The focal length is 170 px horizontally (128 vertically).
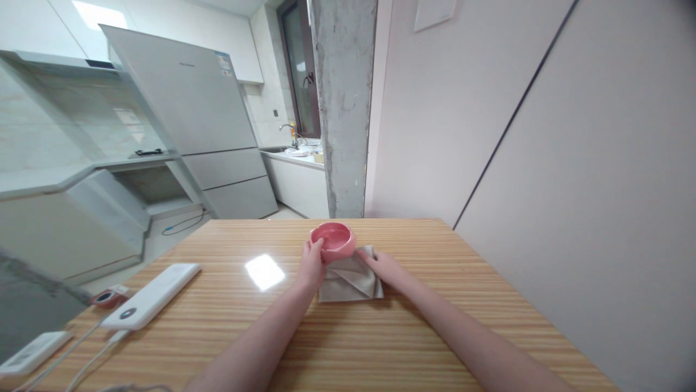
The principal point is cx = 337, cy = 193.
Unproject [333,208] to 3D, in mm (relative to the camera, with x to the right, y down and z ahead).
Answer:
(-24, 119, 1026)

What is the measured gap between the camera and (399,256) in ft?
1.449

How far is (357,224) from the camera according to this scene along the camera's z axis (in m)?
0.575

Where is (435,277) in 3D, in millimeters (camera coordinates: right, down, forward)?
(223, 250, 381)

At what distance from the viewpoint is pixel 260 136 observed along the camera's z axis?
90.52 inches

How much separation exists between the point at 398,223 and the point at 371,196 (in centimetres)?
27.0

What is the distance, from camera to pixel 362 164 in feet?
2.240

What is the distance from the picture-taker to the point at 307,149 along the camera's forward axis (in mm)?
1353

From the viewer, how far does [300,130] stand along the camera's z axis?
79.38 inches

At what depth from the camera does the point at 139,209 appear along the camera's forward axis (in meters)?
1.691

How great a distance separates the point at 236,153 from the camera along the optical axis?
135.4cm

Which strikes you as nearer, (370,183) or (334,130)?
(334,130)

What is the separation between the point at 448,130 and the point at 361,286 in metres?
0.629

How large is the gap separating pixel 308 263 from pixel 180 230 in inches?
88.10

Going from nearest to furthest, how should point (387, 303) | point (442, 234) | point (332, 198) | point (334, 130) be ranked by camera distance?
point (387, 303) → point (442, 234) → point (334, 130) → point (332, 198)

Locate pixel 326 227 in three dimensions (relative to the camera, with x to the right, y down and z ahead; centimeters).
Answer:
(-2.6, 10.8, 40.1)

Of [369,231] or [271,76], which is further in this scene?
[271,76]

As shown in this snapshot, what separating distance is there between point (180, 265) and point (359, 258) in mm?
437

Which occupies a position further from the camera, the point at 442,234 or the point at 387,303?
the point at 442,234

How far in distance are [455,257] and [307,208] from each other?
4.157ft

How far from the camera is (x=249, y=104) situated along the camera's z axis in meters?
2.137

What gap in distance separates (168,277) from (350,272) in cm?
40.2

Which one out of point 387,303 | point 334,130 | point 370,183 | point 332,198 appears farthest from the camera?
point 332,198
